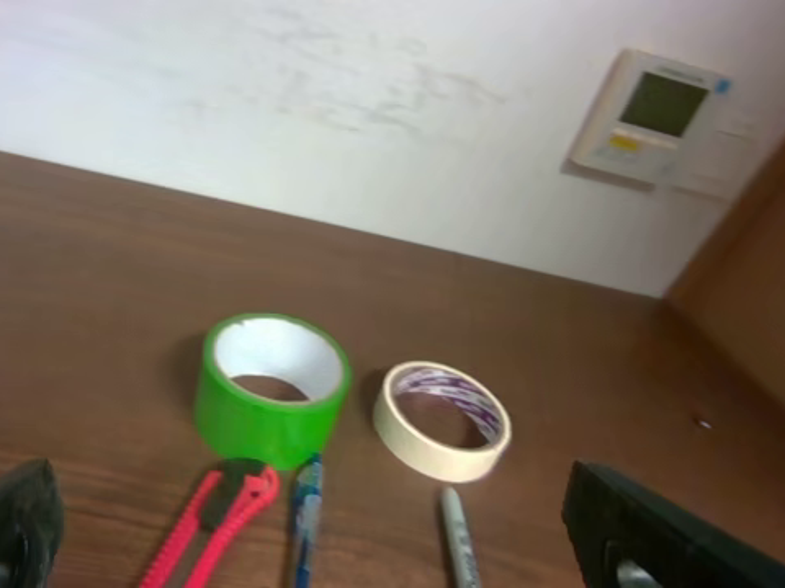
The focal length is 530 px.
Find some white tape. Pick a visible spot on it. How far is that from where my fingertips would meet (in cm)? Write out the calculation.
Where the fingertips would meet: at (316, 487), depth ≈ 9.5 cm
White tape: at (455, 464), depth ≈ 32.9 cm
Forward = object depth - fingertip depth = 32.9 - 9.5 = 23.4 cm
Right of the fingertips ≈ 8.6 cm
Down from the fingertips ≈ 7.2 cm
Total distance = √(forward² + right² + down²) = √(23.4² + 8.6² + 7.2²) = 25.9 cm
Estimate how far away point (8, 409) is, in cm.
29.8
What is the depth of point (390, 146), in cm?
58.7
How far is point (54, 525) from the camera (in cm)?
9.3
